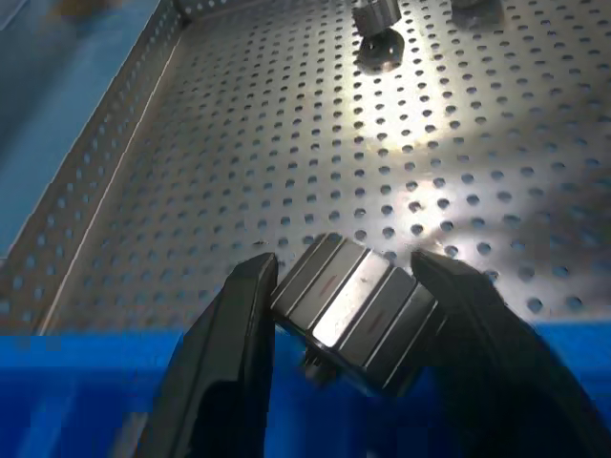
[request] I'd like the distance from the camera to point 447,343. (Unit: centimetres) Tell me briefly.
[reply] The camera sees point 447,343 at a depth of 8.2 centimetres.
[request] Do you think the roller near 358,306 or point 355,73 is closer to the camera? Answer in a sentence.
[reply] Between the roller near 358,306 and point 355,73, the one that comes first in depth is the roller near 358,306.
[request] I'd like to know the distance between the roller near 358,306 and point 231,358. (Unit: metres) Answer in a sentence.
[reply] The actual distance between the roller near 358,306 and point 231,358 is close to 0.034 metres.
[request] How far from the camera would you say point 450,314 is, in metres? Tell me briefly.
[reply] Measured from the camera, point 450,314 is 0.081 metres away.
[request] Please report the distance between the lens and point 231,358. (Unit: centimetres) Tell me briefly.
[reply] The z-distance from the camera to point 231,358 is 6.6 centimetres.
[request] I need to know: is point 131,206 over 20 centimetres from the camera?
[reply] yes
